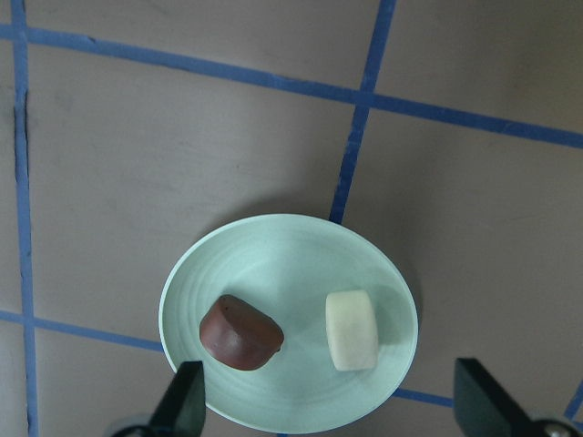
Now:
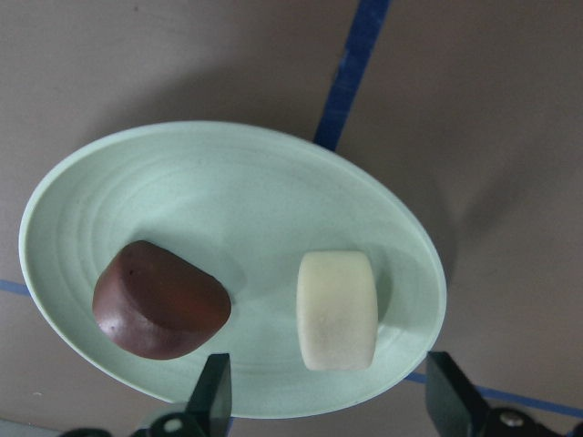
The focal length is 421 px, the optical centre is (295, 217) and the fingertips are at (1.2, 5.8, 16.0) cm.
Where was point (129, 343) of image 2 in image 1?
[224, 355]
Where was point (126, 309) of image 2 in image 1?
[223, 330]
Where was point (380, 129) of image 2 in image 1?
[362, 215]
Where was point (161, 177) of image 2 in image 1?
[243, 252]
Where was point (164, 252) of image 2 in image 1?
[241, 301]
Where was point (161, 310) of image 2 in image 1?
[245, 328]
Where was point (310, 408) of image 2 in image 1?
[340, 420]
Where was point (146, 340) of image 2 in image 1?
[235, 351]
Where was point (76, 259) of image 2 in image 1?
[185, 311]
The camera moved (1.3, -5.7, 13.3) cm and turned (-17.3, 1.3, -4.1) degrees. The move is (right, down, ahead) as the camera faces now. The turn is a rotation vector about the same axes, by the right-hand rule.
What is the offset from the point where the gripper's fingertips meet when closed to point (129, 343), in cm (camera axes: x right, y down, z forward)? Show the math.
In image 1: (224, 355)
Lens distortion: small
With the camera's turn undone = (224, 355) rotated by (17.3, -1.3, 4.1) degrees = (213, 218)
Parallax in y = 218 − 343 = -125 px
Pixels from centre = 218 − 217 = 1 px
Depth = (focal length × move down − pixels from centre × move ahead) ÷ parallax = (421 × (-5.7) − 1 × 13.3) ÷ (-125) = (-2399.7 − 13.3) ÷ (-125) = -2413 ÷ (-125) = 19.3 cm
Right of the camera = (x − centre x) × depth ÷ focal length = (129 − 295) × 19.3 ÷ 421 = -7.6 cm
Down from the camera = (y − centre y) × depth ÷ focal length = (343 − 217) × 19.3 ÷ 421 = 5.8 cm
From the fingertips = (right, down, depth) − fingertips = (-7.6, 5.8, 19.3) − (1.2, 5.8, 16.0) = (-8.8, 0.0, 3.3) cm
Between the fingers? no
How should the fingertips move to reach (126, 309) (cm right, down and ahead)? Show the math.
In image 1: (223, 330)
Lens distortion: small
With the camera's turn undone = (223, 330) rotated by (17.3, -1.3, 4.1) degrees = (212, 195)
Parallax in y = 195 − 309 = -114 px
Pixels from centre = 195 − 217 = -22 px
Depth = (focal length × move down − pixels from centre × move ahead) ÷ parallax = (421 × (-5.7) − (-22) × 13.3) ÷ (-114) = (-2399.7 − (-292.6)) ÷ (-114) = -2107.1 ÷ (-114) = 18.5 cm
Right of the camera = (x − centre x) × depth ÷ focal length = (126 − 295) × 18.5 ÷ 421 = -7.4 cm
Down from the camera = (y − centre y) × depth ÷ focal length = (309 − 217) × 18.5 ÷ 421 = 4.0 cm
From the fingertips = (right, down, depth) − fingertips = (-7.4, 4.0, 18.5) − (1.2, 5.8, 16.0) = (-8.6, -1.8, 2.5) cm
Between the fingers? no
